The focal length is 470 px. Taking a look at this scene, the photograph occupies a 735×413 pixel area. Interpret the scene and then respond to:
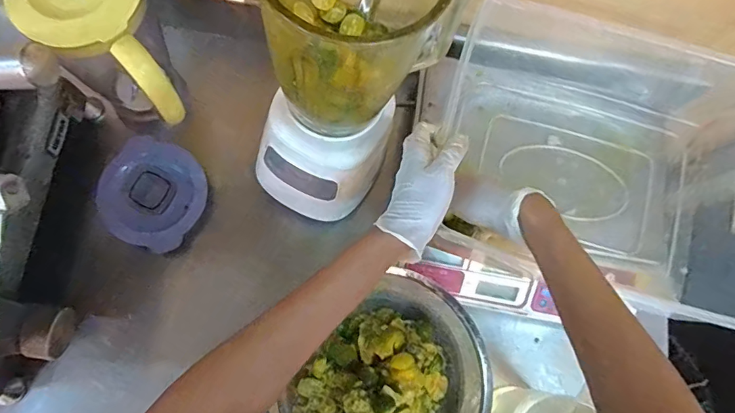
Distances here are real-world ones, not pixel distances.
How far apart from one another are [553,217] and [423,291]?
21.1 cm

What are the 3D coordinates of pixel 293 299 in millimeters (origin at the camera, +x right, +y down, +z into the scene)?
(-67, 82, 407)

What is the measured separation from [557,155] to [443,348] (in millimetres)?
290

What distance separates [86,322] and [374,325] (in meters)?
0.41

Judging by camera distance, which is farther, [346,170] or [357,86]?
[346,170]

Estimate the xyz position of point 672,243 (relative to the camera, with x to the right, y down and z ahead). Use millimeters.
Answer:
(379, 46, 619)

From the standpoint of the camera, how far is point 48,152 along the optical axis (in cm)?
57.5

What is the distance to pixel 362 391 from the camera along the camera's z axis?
504 millimetres

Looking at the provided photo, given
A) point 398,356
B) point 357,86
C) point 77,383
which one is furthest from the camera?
point 77,383

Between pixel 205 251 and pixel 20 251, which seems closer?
pixel 20 251

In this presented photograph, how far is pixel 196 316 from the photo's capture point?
26.12 inches

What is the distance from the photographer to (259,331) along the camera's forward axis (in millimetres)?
392

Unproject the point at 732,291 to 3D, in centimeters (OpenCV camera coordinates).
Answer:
(39.7, 9.3, 54.8)

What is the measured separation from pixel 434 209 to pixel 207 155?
1.596 feet

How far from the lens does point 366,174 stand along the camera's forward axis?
598mm

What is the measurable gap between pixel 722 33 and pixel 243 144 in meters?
0.69

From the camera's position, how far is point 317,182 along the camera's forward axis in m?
0.56

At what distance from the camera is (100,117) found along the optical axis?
676 mm

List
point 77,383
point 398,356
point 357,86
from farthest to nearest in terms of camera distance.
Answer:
1. point 77,383
2. point 398,356
3. point 357,86

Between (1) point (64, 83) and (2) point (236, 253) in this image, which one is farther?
(2) point (236, 253)

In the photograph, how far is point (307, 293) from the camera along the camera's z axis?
409 millimetres

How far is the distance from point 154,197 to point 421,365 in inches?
16.17

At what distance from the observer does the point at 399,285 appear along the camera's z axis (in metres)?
0.58
